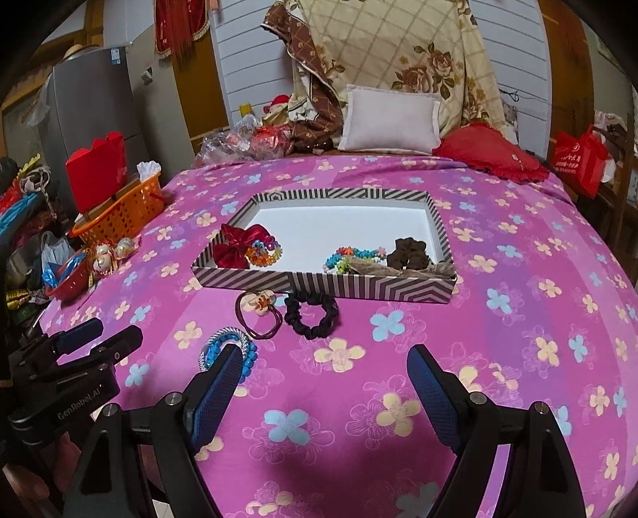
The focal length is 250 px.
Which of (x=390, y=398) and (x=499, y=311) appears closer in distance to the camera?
(x=390, y=398)

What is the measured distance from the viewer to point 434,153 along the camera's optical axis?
29.58 inches

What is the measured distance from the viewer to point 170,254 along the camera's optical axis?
41.4cm

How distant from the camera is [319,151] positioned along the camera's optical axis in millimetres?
898

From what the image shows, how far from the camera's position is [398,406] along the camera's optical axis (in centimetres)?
18.1

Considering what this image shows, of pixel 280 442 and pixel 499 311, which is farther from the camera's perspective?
pixel 499 311

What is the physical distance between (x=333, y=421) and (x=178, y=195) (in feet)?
2.591

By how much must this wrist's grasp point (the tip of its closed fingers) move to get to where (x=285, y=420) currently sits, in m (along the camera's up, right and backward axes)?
(-0.080, -0.031, -0.056)

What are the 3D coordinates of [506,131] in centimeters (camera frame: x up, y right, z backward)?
(64.2, 78.0, -66.2)

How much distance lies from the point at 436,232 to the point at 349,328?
19.7 cm

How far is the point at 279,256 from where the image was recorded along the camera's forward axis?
34.5cm

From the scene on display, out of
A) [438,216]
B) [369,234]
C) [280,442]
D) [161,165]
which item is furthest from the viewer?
[161,165]

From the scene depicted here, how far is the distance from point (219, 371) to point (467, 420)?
0.093m

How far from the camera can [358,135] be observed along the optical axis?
33.25 inches

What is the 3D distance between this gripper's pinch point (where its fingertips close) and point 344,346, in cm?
10.9

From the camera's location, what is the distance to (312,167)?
2.121ft

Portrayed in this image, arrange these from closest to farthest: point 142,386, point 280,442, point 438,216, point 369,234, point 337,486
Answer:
point 337,486
point 280,442
point 142,386
point 438,216
point 369,234

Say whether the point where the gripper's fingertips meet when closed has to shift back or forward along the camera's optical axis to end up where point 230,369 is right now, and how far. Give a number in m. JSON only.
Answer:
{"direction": "back", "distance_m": 0.033}

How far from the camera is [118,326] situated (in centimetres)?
28.8

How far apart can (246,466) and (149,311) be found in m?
0.270

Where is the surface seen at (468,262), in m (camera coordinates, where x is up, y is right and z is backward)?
(0.029, 0.203, -0.295)

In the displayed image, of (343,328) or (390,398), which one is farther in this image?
(343,328)

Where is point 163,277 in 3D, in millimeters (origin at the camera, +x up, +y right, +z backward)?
(9, -269, -360)

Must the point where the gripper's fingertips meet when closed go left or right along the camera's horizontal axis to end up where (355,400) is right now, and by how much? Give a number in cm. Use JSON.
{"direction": "right", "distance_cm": 2.8}

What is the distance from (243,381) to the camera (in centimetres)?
21.6

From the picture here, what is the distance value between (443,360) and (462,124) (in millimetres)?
1077

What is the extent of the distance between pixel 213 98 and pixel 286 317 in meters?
1.463
